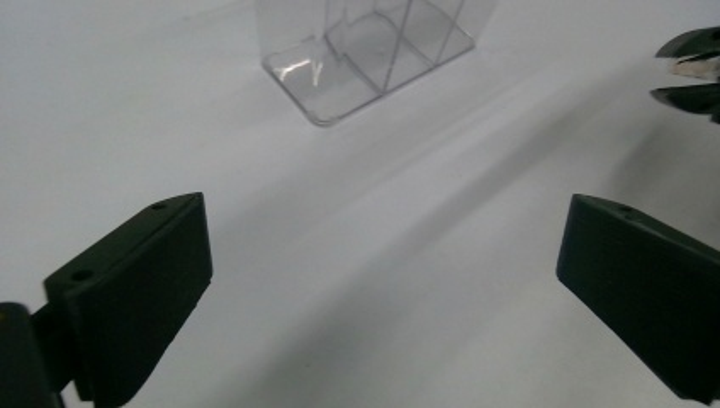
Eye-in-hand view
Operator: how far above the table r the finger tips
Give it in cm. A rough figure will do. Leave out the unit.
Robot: 6
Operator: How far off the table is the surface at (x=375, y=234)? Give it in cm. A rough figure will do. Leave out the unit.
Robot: 0
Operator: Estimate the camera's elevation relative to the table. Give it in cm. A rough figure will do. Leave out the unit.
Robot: 15
